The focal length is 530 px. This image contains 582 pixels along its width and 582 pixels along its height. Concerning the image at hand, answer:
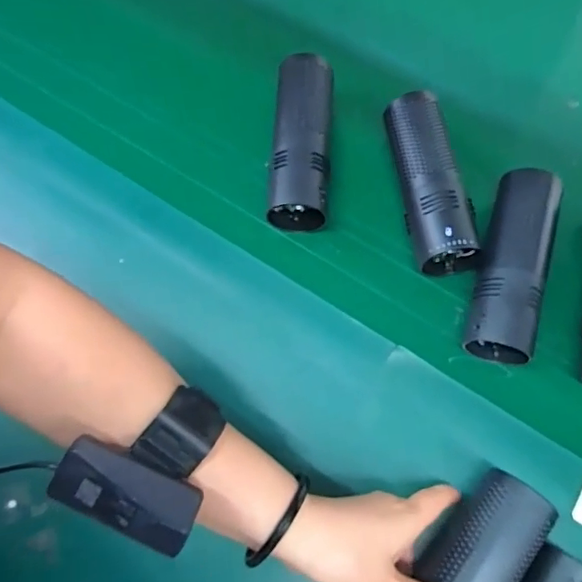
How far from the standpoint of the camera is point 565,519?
0.391 metres

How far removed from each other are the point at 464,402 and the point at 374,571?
16.4cm

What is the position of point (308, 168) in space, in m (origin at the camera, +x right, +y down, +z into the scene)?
(0.016, -0.106, 0.468)

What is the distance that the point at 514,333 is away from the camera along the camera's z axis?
400 millimetres

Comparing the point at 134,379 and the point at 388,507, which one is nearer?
the point at 134,379

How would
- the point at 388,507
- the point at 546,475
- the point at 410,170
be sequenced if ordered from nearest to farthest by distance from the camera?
the point at 388,507 < the point at 546,475 < the point at 410,170

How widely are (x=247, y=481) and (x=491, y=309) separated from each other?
23.3 cm

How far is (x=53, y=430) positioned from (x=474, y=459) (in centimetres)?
29.9

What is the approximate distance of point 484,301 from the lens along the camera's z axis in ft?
1.379

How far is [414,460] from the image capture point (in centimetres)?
41.3

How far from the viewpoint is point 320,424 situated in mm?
434

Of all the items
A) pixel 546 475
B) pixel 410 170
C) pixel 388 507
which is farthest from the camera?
pixel 410 170

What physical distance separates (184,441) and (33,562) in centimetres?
23.7

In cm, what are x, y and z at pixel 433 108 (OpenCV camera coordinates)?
(12.9, -16.3, 47.8)

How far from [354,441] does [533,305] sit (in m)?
0.179

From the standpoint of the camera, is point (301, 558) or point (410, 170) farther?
point (410, 170)

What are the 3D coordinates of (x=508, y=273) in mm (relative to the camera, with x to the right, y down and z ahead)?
(175, -13, 419)

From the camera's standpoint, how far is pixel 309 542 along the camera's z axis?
11.89 inches

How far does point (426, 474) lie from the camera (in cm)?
40.9

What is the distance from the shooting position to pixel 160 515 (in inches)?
10.06

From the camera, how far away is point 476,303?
1.399ft

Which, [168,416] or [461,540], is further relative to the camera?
[461,540]

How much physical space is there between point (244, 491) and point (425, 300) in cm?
25.6
